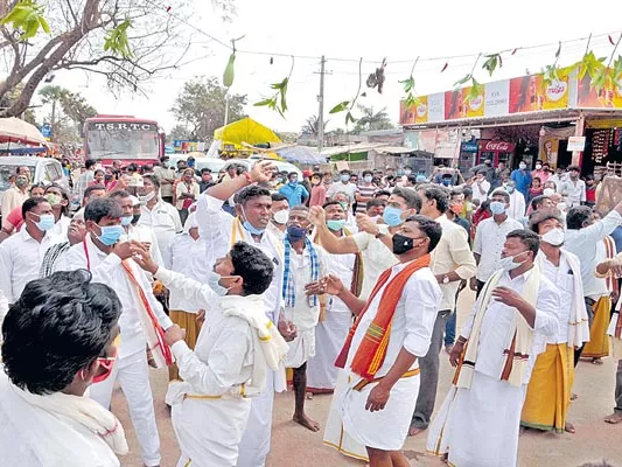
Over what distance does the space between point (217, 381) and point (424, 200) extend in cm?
259

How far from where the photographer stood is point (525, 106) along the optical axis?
62.1 feet

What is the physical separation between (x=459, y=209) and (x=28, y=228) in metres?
5.08

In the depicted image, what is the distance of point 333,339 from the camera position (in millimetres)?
5509

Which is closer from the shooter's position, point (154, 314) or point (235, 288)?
point (235, 288)

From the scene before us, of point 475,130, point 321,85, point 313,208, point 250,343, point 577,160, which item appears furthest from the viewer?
point 321,85

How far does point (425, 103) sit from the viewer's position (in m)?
25.1

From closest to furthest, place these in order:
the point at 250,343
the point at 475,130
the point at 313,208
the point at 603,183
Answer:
the point at 250,343 < the point at 313,208 < the point at 603,183 < the point at 475,130

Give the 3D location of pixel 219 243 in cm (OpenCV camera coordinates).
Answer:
(-63, 7, 422)

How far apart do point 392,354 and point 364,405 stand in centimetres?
31

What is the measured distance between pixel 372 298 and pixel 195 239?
2.61 metres

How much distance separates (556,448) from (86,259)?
3.59 meters

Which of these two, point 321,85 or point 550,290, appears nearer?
point 550,290

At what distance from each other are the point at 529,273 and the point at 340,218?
168cm

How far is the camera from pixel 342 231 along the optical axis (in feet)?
17.6

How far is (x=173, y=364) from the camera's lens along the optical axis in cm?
442

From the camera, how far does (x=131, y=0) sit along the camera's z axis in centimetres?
1346

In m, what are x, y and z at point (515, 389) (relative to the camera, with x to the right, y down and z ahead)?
(1.29, 0.99, 3.90)

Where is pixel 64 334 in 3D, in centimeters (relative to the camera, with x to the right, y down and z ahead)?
(-59, 24, 144)

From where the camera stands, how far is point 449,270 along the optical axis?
5177mm

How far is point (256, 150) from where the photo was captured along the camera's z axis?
24.0 meters

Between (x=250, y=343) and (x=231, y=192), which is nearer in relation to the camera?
(x=250, y=343)

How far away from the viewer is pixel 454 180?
17.9 m
